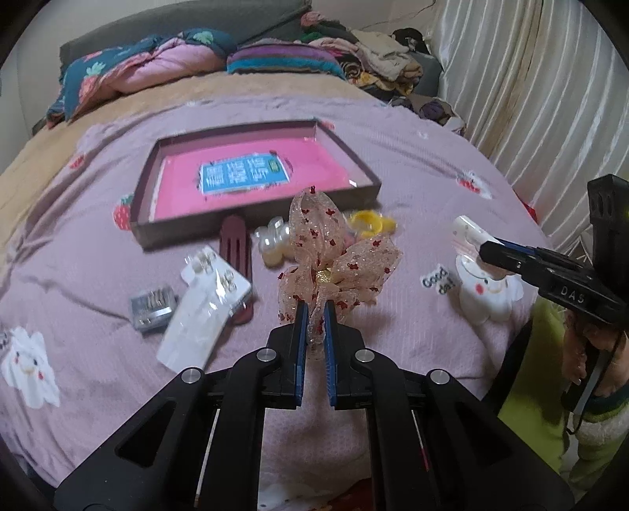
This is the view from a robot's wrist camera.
The spot at pixel column 432, row 285 appears at a camera distance of 24.3 cm.
The real-world distance between the spot at pixel column 432, row 285 and the spot at pixel column 228, row 223 is approximately 22.4 cm.
The range from the camera to the spot at pixel column 468, row 331 is 21.6 cm.
For the spot at pixel column 511, row 323 versus the spot at pixel column 519, row 264, closer to the camera is the spot at pixel column 519, row 264.
The distance from the camera to the spot at pixel column 432, row 139 is 53.6 cm.
In this image, the depth of the spot at pixel column 228, row 223 is roughly 22.7 cm.
From where the picture was taken, the spot at pixel column 357, row 85 is about 141.1 cm away.
The distance of the spot at pixel column 357, row 85 from the spot at pixel column 511, row 323 is about 173.4 cm.
